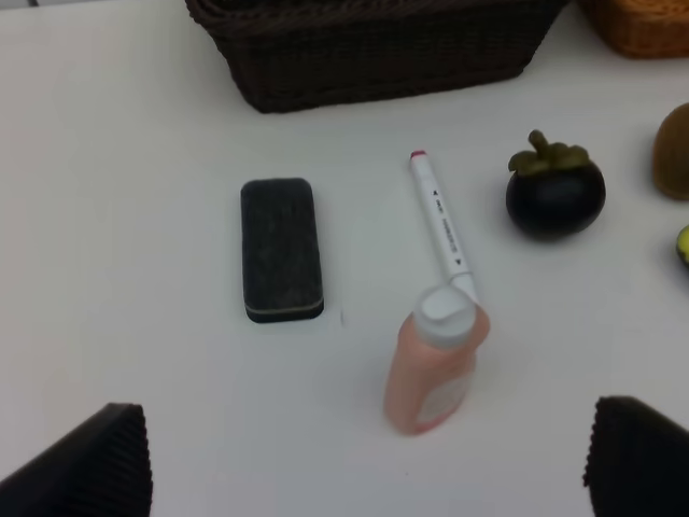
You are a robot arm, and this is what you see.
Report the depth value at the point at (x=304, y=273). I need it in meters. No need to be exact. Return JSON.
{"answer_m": 0.44}
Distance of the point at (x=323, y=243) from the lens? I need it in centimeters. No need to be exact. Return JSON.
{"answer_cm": 47}
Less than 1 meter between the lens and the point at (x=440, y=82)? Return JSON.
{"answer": true}
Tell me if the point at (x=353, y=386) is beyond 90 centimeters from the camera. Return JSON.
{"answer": false}
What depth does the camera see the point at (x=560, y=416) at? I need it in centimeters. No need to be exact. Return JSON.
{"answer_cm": 40}
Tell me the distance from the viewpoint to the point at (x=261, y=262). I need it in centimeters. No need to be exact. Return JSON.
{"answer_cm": 44}
